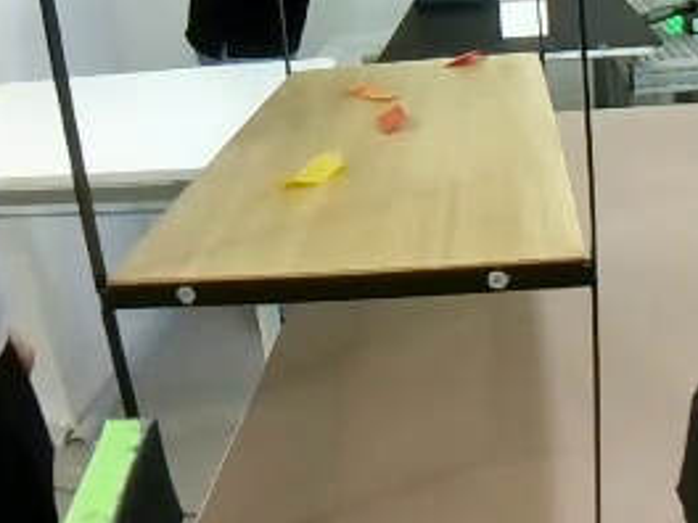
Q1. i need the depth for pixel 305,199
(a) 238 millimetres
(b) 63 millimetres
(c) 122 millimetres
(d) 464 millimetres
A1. d

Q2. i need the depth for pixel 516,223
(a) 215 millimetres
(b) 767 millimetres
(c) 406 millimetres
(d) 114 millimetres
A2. c

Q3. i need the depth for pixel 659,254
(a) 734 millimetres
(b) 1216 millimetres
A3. a

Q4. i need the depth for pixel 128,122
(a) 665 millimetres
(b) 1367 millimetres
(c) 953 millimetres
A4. b

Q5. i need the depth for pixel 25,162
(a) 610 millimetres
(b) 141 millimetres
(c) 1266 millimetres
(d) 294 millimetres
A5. c

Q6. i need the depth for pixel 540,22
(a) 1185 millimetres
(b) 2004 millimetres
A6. b

